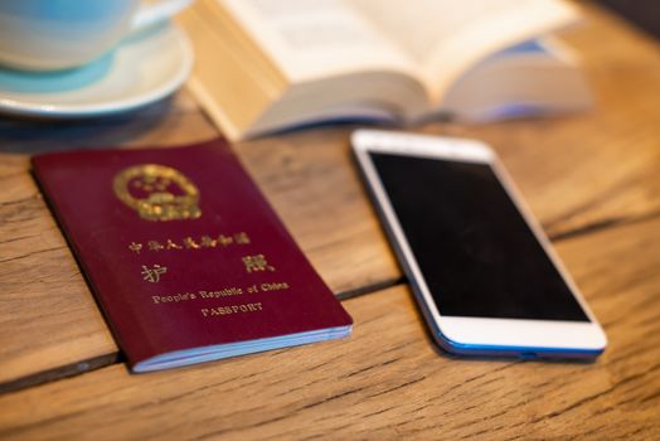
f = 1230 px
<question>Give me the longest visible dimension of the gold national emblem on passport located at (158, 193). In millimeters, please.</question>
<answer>I'd put the gold national emblem on passport located at (158, 193) at 36 mm.</answer>
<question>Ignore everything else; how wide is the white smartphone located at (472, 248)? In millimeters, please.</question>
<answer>Something like 61 mm.</answer>
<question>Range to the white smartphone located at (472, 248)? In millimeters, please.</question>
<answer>Roughly 537 mm from the viewpoint.</answer>
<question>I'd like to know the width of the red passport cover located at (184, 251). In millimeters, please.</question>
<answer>Just about 88 mm.</answer>
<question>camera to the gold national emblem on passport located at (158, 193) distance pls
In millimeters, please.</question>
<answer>I'd say 504 mm.</answer>
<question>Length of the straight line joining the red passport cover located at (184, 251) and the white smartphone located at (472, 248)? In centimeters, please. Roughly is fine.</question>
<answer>That's roughly 13 cm.</answer>
